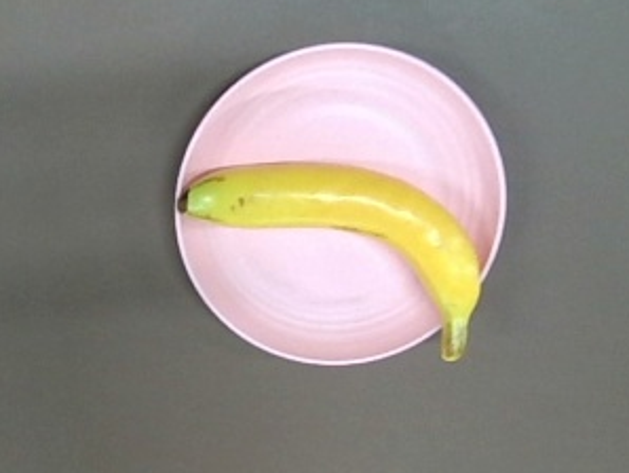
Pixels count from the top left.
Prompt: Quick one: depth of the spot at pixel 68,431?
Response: about 54.9 cm

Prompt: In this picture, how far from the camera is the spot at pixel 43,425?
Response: about 54.7 cm

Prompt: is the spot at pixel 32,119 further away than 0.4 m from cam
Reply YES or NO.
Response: YES

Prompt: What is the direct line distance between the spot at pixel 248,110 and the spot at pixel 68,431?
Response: about 25.5 cm

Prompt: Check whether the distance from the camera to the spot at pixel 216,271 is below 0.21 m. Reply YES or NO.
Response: NO

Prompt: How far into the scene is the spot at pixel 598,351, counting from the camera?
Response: about 55.9 cm

